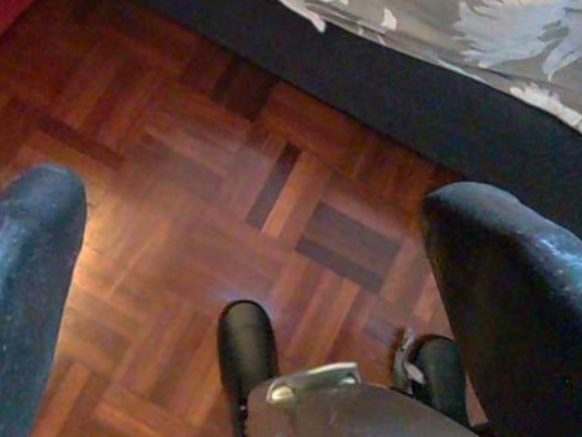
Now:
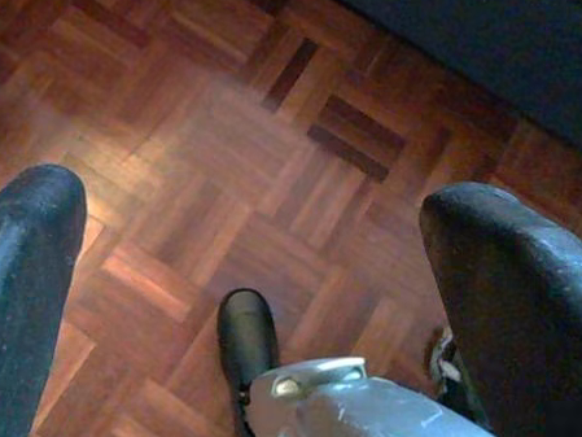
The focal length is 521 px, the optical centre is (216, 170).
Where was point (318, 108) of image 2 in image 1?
[305, 217]
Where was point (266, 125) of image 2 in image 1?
[253, 241]
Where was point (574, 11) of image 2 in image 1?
[569, 138]
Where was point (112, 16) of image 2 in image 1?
[80, 136]
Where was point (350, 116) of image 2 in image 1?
[340, 222]
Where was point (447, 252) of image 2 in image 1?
on the gripper
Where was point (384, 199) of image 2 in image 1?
[381, 309]
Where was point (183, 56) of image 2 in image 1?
[159, 174]
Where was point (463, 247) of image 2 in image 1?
on the gripper
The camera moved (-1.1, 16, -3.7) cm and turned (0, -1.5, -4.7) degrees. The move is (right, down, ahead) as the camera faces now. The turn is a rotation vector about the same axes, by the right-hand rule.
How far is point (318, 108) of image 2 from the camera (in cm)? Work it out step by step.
Same point in image 1: (305, 217)
Lens distortion: small
Corrected for the turn = (305, 217) rotated by (0, 1.5, 4.7) degrees = (315, 225)
Shift in y = 225 - 108 = 117 px
Pixels from centre = 225 - 170 = 55 px
Depth = (focal length * move down - pixels from centre * move ahead) / shift = (521 * 16 - 55 * (-3.7)) / 117 = (8336 - (-203.5)) / 117 = 8539.5 / 117 = 73.0 cm
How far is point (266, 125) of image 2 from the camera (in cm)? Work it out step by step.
Same point in image 1: (253, 241)
Lens distortion: small
Corrected for the turn = (253, 241) rotated by (0, 1.5, 4.7) degrees = (261, 245)
Shift in y = 245 - 125 = 120 px
Pixels from centre = 245 - 170 = 75 px
Depth = (focal length * move down - pixels from centre * move ahead) / shift = (521 * 16 - 75 * (-3.7)) / 120 = (8336 - (-277.5)) / 120 = 8613.5 / 120 = 71.8 cm
